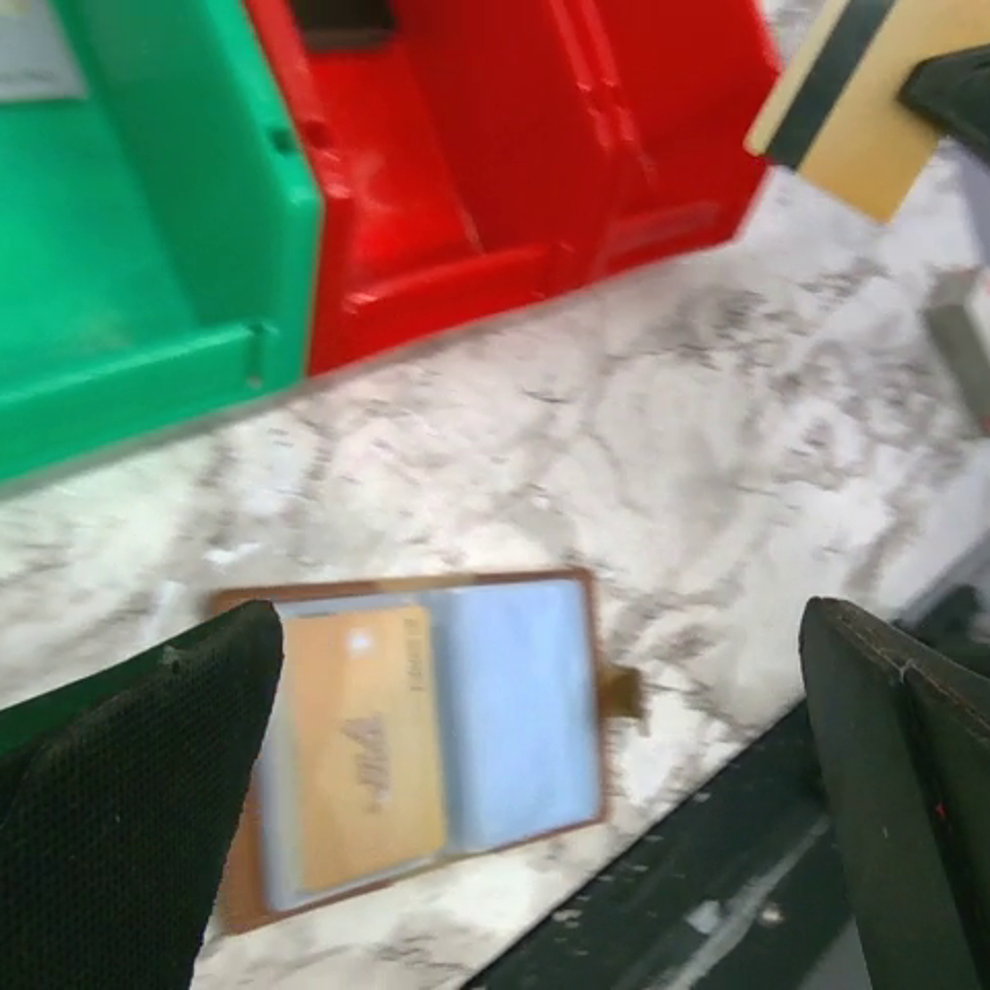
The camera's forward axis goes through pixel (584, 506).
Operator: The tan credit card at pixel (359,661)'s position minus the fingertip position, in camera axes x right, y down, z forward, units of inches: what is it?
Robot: [-2.7, 1.3, 5.8]
